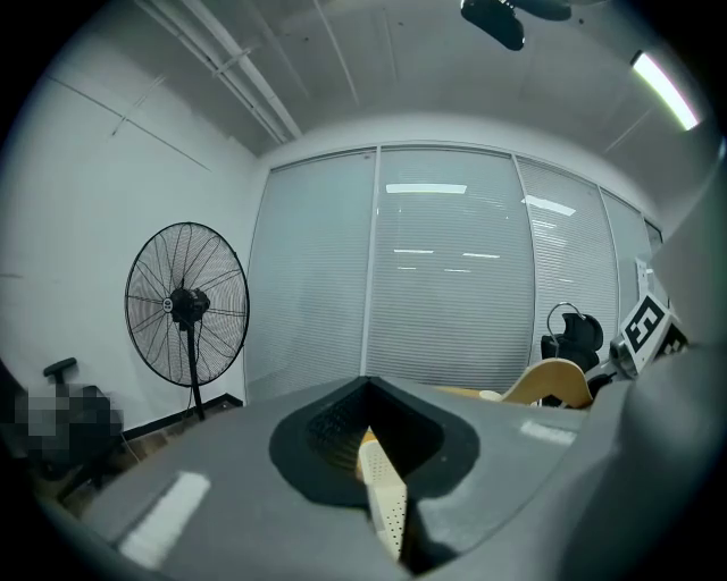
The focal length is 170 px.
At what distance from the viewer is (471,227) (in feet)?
2.99

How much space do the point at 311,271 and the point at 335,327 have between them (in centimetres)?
40.4

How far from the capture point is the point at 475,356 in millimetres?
868

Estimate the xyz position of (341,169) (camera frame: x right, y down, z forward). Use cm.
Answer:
(-17.9, -93.2, 112.4)

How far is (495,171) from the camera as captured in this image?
87.8 cm

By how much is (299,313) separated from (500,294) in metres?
1.28

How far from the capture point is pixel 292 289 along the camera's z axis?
1.14 metres

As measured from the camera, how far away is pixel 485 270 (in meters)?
0.88

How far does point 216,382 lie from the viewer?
1103 millimetres

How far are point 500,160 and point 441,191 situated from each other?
0.59 metres

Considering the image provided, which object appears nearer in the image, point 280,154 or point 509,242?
point 509,242

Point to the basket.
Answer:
(386,499)

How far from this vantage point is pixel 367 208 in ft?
3.47

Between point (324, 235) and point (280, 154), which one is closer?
point (324, 235)

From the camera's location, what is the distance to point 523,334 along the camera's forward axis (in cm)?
80.6

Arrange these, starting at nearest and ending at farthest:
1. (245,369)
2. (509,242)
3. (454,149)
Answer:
(509,242)
(454,149)
(245,369)

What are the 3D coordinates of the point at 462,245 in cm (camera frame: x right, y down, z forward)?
(58.1, -28.1, 92.0)

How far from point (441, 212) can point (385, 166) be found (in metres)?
0.53
